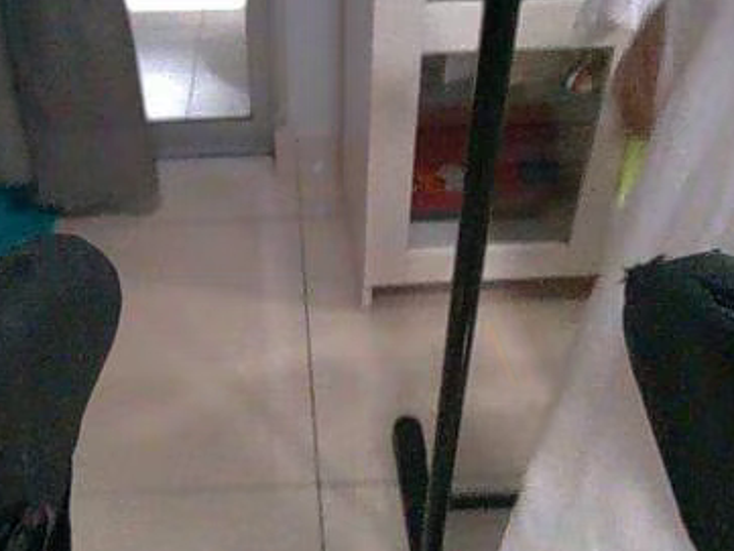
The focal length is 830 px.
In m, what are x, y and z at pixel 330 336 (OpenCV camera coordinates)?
(-0.052, 0.085, 1.180)

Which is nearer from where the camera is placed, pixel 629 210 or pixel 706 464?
pixel 706 464

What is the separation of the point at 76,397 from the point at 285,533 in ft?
3.01

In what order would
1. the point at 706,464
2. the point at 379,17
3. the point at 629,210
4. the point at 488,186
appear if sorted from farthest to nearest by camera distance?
the point at 379,17, the point at 488,186, the point at 629,210, the point at 706,464

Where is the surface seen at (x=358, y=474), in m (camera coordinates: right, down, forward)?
(-0.011, 0.238, 1.015)

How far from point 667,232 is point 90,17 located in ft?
3.06

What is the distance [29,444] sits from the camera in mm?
73

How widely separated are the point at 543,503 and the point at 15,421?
1.777ft

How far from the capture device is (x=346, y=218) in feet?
4.27

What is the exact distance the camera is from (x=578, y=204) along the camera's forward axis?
1.13 m

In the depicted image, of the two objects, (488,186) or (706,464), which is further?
(488,186)

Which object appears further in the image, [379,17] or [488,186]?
[379,17]

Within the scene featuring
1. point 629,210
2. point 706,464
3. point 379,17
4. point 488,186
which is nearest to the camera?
point 706,464

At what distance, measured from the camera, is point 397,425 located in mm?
1053

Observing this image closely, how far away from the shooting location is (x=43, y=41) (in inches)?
44.08

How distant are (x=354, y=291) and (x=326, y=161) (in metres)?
0.30

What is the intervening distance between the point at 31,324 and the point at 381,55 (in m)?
0.93

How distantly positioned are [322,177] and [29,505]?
137.8 cm

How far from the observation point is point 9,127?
1207mm

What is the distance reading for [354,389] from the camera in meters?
1.11

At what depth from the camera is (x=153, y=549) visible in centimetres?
93.8

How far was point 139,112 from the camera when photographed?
1.25m

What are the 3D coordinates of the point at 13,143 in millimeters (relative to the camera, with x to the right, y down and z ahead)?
(-542, -202, 1226)
